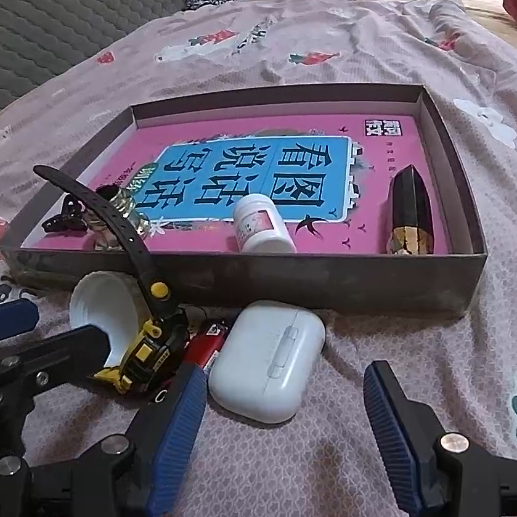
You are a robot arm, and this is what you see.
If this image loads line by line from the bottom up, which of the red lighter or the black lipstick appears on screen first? the red lighter
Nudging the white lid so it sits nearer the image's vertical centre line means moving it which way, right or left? right
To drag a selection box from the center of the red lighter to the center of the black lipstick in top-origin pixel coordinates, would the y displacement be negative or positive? negative
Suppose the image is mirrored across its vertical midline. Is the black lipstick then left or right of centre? left
